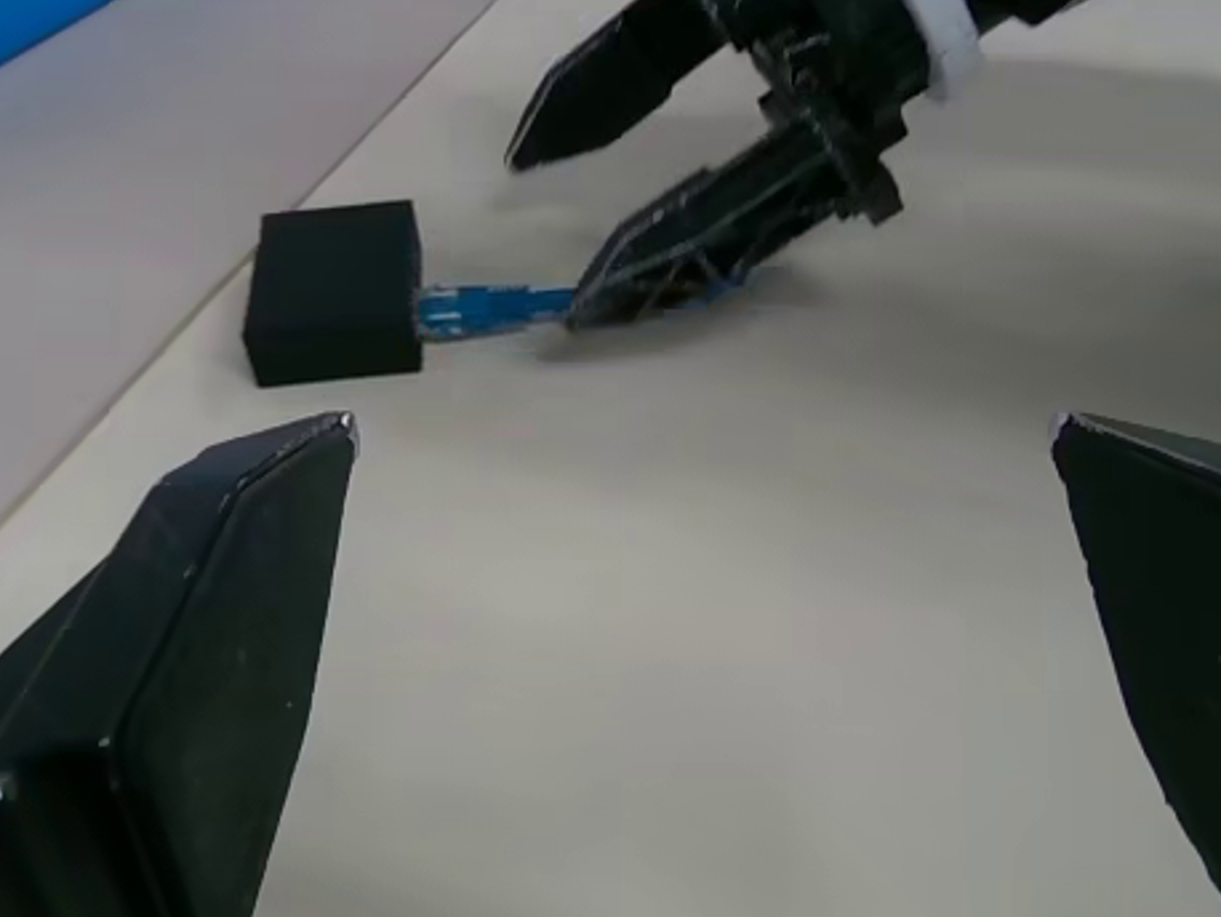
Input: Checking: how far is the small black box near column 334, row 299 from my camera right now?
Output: The camera is 10.4 inches from the small black box near column 334, row 299.
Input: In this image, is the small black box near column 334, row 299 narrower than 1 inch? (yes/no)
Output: no
